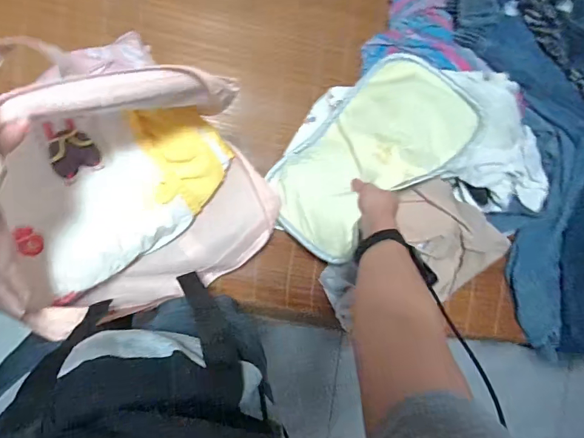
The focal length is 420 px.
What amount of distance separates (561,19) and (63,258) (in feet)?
2.949

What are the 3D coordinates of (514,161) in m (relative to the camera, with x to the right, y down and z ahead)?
(0.382, -0.098, 0.749)

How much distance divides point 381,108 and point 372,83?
1.99 inches

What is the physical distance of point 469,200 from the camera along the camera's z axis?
0.782 metres

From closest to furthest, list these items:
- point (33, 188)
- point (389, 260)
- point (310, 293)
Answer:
point (389, 260)
point (33, 188)
point (310, 293)

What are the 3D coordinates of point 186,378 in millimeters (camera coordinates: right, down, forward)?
(-90, 137, 351)

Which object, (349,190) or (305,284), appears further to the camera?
(305,284)

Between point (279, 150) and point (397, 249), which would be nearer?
point (397, 249)

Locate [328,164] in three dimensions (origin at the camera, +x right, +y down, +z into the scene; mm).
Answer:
(61, -91, 715)

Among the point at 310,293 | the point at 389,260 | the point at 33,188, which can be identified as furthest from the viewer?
the point at 310,293

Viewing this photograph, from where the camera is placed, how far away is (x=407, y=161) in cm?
69.3

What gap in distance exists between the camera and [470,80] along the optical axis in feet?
2.415

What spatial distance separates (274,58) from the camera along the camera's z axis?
80.0 centimetres

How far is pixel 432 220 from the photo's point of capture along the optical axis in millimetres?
769

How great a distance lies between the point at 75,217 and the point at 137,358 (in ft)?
0.998

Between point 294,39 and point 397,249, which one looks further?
point 294,39

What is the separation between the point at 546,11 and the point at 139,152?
71.0 centimetres

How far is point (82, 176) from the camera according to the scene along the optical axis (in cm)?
58.0

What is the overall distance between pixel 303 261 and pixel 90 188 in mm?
391

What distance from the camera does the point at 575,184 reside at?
799 millimetres

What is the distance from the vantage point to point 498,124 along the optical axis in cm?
70.3

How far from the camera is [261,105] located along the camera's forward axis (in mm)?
824

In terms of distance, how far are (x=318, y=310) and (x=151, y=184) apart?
1.244 feet
